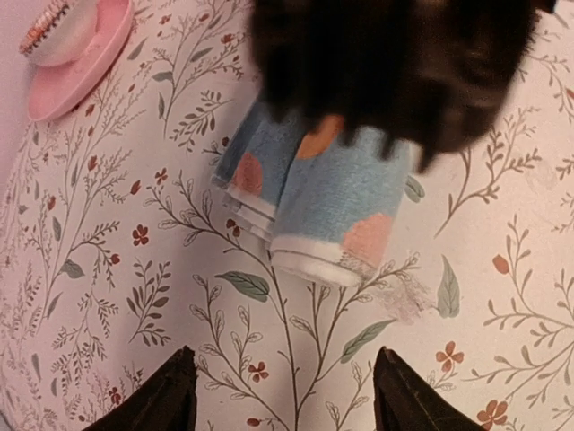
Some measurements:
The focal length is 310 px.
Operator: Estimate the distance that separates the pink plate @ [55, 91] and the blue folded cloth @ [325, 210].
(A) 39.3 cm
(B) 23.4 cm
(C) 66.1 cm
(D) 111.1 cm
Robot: A
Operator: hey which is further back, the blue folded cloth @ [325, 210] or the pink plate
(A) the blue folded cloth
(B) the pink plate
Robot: B
